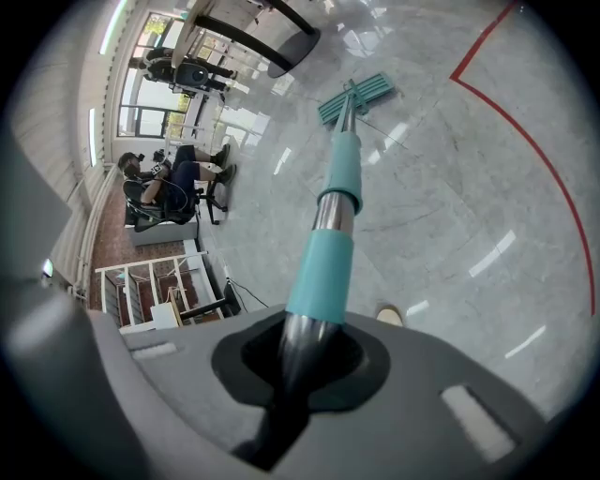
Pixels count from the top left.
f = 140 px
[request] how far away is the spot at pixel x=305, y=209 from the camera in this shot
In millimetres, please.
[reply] 686
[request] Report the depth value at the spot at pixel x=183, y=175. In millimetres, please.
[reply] 912
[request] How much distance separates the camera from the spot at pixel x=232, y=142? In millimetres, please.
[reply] 1184
